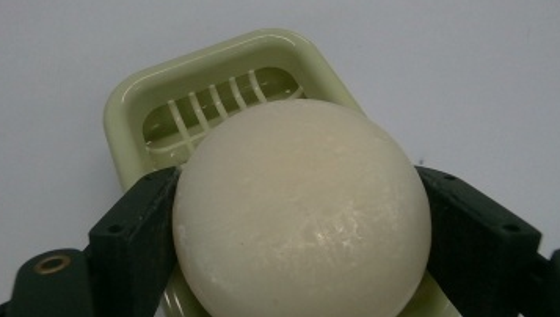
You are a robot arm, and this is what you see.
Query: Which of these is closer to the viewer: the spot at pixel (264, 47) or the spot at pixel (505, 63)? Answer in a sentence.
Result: The spot at pixel (264, 47) sits closer.
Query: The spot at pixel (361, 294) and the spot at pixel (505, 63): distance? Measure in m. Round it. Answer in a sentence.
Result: The distance is about 0.17 metres.
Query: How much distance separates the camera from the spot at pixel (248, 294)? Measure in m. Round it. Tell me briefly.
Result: About 0.07 metres from the camera.
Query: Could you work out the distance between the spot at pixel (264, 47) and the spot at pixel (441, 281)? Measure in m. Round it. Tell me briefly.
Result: Around 0.10 metres, point to point.
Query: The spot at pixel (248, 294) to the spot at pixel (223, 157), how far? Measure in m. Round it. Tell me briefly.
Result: approx 0.03 metres
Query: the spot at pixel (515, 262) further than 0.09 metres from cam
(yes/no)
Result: No.
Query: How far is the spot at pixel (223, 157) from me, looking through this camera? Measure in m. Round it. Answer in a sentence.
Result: It's 0.08 metres away.
